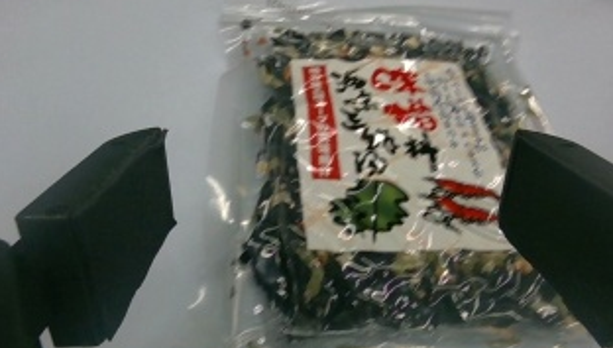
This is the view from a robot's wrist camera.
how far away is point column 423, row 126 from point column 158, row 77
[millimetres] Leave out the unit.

148

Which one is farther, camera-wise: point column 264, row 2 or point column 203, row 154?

point column 264, row 2

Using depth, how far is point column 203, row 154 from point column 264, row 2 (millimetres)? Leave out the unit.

132

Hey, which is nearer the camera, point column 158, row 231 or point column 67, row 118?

point column 158, row 231

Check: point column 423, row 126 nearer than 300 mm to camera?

yep

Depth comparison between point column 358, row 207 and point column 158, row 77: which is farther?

point column 158, row 77

